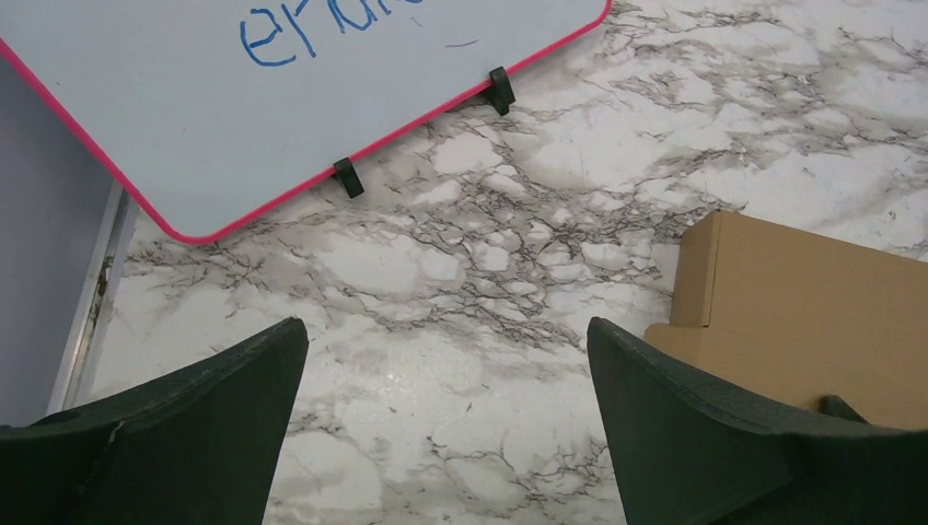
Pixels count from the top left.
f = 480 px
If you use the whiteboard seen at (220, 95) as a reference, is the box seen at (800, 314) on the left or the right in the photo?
Right.
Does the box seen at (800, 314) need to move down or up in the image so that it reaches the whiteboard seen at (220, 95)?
Up.
